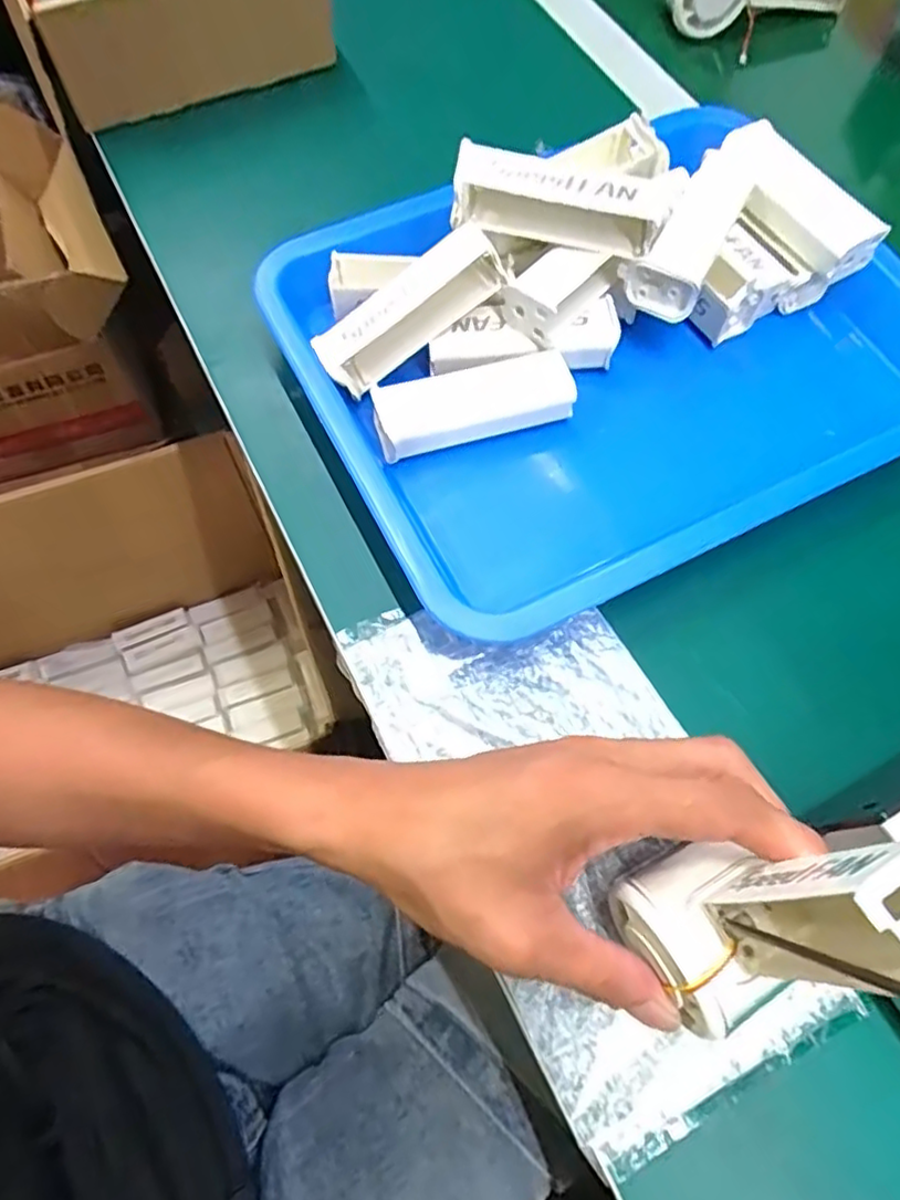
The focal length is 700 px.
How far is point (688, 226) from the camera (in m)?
0.369
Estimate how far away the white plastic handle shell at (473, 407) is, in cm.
35.9
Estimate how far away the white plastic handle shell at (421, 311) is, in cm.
35.7
